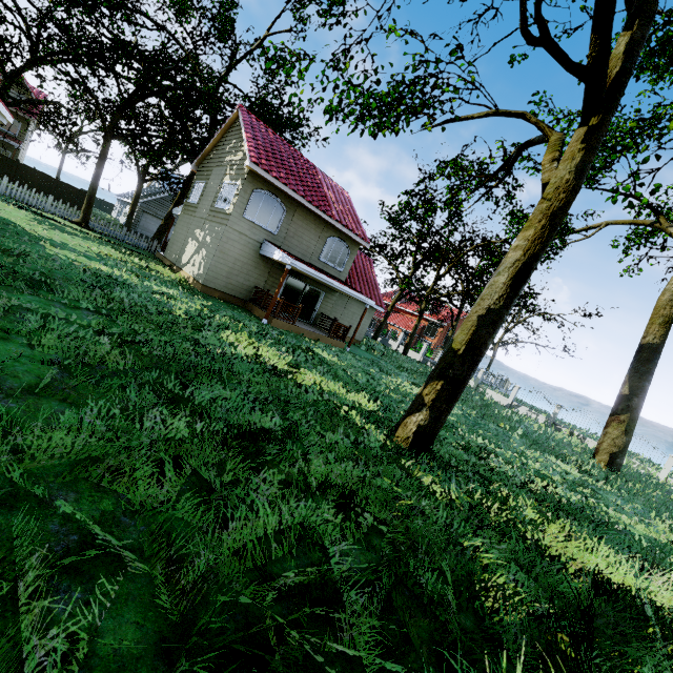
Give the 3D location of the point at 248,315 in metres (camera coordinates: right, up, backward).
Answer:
(-3.93, 0.92, -15.08)

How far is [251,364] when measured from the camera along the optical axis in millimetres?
7992

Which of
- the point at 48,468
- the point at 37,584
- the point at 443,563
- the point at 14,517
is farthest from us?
the point at 443,563

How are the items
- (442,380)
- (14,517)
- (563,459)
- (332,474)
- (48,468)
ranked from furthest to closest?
(563,459)
(442,380)
(332,474)
(48,468)
(14,517)

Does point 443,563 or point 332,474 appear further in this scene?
point 332,474

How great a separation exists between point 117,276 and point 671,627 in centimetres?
1421

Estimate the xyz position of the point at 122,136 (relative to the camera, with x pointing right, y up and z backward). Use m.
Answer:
(-12.68, 11.87, -19.94)

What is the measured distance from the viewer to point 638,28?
693 cm

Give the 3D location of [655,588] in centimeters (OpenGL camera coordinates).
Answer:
(499, -394, -527)

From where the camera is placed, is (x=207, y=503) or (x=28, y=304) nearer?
(x=207, y=503)

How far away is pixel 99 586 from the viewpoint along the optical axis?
2.01 metres

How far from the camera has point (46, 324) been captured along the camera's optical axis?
512cm

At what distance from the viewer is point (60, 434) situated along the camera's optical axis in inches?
113

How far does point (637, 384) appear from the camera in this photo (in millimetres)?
16391

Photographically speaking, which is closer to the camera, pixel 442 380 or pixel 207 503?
pixel 207 503

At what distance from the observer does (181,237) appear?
20.0 metres

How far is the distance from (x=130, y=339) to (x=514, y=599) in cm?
660

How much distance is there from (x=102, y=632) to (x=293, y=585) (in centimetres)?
124

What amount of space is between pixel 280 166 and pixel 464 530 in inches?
675

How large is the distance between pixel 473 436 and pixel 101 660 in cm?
1133

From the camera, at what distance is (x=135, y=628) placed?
6.19 ft

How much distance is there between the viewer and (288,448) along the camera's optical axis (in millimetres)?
4398

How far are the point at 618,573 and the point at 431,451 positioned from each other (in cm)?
325
